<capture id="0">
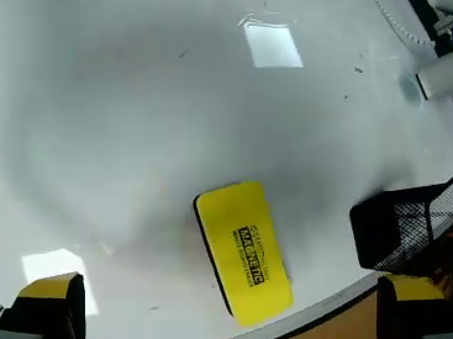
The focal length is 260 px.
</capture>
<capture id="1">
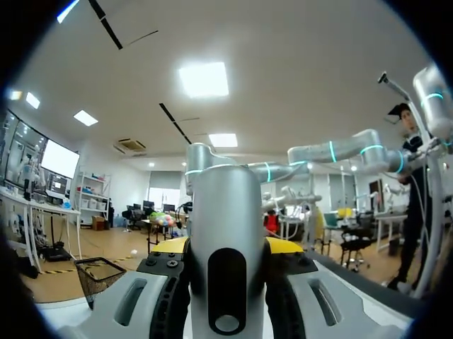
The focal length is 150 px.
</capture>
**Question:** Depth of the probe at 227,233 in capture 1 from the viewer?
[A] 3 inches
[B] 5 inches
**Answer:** [A] 3 inches

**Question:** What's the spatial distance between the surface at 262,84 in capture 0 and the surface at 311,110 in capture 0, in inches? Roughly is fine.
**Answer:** 2 inches

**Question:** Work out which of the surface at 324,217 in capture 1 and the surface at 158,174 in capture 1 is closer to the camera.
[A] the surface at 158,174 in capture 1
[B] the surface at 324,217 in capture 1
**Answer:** [B] the surface at 324,217 in capture 1

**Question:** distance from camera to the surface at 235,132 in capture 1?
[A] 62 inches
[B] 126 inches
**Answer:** [B] 126 inches

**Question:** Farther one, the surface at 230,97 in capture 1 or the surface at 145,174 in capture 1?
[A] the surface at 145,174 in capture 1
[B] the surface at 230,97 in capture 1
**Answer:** [A] the surface at 145,174 in capture 1

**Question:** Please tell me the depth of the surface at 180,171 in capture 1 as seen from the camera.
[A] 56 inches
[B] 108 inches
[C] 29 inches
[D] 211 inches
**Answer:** [D] 211 inches

